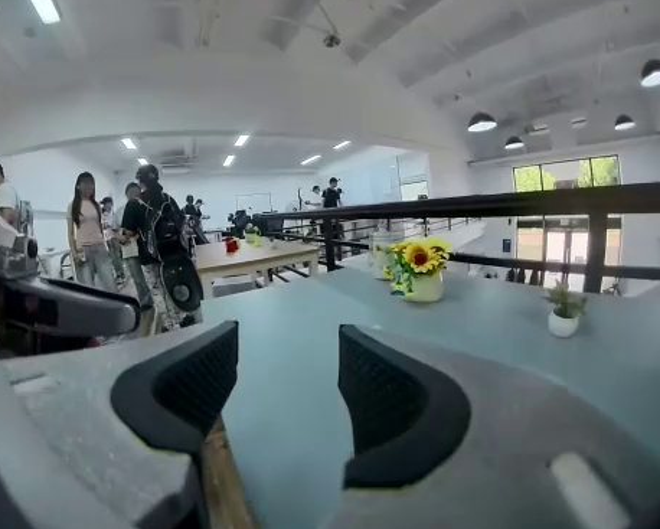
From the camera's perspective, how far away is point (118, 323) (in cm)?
12.1

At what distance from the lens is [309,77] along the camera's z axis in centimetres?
262.2

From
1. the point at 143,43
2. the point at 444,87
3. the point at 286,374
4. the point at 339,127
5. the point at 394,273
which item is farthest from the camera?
the point at 444,87

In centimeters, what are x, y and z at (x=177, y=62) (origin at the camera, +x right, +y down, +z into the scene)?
(-182.7, -247.1, 154.9)

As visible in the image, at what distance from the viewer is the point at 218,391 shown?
0.080 m

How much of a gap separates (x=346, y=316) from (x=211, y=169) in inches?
209.18

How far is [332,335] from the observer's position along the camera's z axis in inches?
18.98

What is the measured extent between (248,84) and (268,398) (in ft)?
10.936

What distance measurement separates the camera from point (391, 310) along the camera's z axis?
1.873ft

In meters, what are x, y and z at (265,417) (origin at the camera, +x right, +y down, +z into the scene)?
(-0.078, 0.214, 0.273)

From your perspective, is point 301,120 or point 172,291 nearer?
point 172,291

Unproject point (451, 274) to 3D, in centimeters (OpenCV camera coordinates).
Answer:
(43.2, 4.7, 76.2)

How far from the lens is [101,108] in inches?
47.61

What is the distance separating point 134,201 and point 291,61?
3090mm

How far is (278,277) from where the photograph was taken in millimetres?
2641

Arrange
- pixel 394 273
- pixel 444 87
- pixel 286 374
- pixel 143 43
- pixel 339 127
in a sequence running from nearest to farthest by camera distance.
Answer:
1. pixel 286 374
2. pixel 394 273
3. pixel 143 43
4. pixel 339 127
5. pixel 444 87

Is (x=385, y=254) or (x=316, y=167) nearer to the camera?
(x=385, y=254)

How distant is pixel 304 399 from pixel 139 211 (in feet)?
5.536

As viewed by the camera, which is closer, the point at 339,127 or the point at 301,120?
the point at 301,120

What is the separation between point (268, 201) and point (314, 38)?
3.601 meters

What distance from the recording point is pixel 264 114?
7.869 feet

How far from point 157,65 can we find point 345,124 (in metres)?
2.948

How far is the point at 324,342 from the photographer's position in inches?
17.90
